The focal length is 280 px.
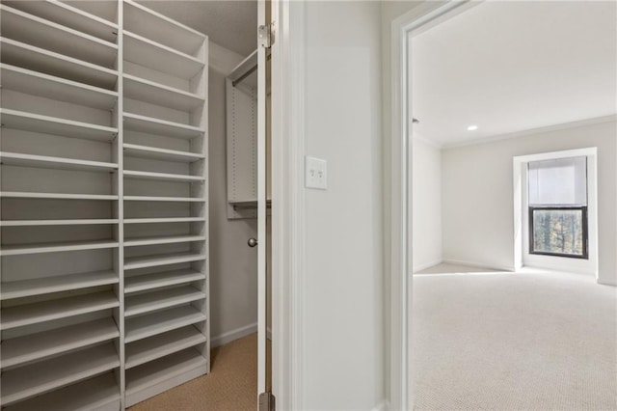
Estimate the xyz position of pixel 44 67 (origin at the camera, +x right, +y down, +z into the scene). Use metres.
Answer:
(-1.44, -0.75, 1.52)

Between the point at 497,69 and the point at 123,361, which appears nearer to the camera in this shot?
the point at 123,361

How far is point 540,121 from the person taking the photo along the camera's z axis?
424cm

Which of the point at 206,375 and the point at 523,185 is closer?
the point at 206,375

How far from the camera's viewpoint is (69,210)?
1.69 m

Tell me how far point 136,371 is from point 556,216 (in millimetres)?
6087

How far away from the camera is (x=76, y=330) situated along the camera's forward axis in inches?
62.5

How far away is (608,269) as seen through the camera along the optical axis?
13.1 ft

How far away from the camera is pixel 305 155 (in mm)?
1116

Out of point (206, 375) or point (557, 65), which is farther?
point (557, 65)

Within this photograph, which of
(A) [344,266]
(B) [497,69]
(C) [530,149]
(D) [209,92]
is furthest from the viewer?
(C) [530,149]

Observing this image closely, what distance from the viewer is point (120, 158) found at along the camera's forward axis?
5.11 ft

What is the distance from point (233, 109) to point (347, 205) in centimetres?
156

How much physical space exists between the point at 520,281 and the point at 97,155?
17.5ft

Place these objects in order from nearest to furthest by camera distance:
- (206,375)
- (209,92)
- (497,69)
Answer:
(206,375)
(209,92)
(497,69)

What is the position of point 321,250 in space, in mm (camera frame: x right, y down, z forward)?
(55, 188, 1170)

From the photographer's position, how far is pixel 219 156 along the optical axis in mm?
2307

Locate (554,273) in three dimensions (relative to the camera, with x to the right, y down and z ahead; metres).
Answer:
(4.05, 1.12, 4.59)

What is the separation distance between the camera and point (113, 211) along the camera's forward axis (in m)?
1.73

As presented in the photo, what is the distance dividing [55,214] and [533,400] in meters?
3.02

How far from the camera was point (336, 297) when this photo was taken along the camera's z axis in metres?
1.23

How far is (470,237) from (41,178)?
6.05m

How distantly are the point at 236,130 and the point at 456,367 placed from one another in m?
2.46
